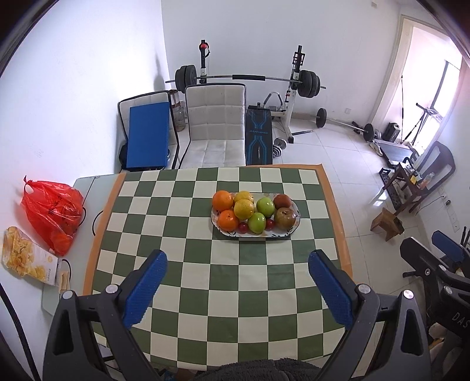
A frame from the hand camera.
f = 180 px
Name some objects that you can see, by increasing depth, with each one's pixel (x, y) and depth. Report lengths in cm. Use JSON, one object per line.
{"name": "yellow fruit", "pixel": [243, 209], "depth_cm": 47.1}
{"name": "brown pear", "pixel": [285, 218], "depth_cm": 48.3}
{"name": "green apple", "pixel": [256, 223], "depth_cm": 48.7}
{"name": "orange fruit", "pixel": [227, 221], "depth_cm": 48.9}
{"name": "oval fruit plate", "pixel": [276, 232], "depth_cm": 51.2}
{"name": "orange fruit", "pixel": [222, 200], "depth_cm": 51.3}
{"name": "green apple", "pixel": [265, 205], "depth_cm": 51.9}
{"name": "yellow fruit", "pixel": [243, 195], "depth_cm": 52.4}
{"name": "red apple", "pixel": [281, 200], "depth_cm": 52.6}
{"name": "white chair", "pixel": [124, 106], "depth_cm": 93.3}
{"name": "white chair", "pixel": [216, 111], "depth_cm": 107.7}
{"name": "barbell", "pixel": [309, 85], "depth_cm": 144.1}
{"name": "barbell", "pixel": [369, 133], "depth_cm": 197.8}

